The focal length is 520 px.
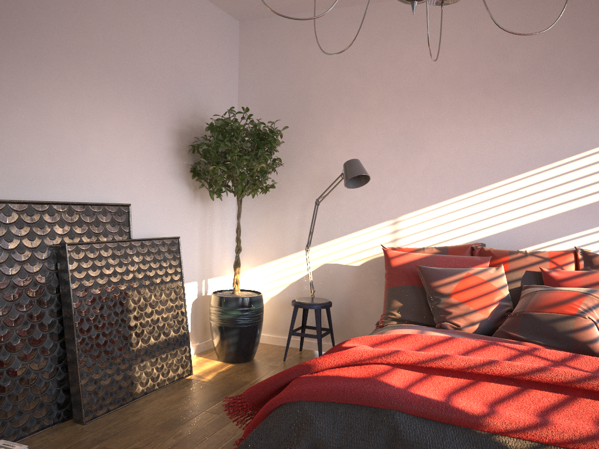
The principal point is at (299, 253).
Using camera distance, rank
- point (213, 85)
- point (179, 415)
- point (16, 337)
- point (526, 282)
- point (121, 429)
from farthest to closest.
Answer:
1. point (213, 85)
2. point (526, 282)
3. point (179, 415)
4. point (121, 429)
5. point (16, 337)

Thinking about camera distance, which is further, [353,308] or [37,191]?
[353,308]

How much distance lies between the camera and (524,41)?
148 inches

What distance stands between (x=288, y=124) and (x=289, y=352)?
1990 millimetres

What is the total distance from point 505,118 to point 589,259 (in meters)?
1.19

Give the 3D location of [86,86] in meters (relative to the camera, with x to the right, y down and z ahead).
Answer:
(-1.29, -1.01, 3.14)

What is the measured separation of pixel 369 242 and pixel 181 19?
2.27m

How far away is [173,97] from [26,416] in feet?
7.84

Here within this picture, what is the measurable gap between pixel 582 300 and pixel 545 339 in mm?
317

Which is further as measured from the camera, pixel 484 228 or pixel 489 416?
pixel 484 228

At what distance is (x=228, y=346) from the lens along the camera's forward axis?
4061 millimetres

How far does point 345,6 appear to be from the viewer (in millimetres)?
4265

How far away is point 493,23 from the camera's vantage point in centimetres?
383

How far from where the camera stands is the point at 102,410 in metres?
3.03

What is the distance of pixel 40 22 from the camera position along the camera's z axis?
9.26 ft

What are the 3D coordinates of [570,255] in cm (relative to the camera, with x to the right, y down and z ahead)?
(184, 2, 352)

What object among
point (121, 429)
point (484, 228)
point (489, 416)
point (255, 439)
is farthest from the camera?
point (484, 228)

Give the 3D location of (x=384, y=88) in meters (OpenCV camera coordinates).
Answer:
(0.69, -1.33, 4.18)

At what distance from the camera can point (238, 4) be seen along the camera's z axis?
14.0ft

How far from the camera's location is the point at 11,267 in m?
2.64

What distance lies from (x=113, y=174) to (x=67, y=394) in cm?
139

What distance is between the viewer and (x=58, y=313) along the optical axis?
291cm

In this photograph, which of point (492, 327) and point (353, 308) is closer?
point (492, 327)
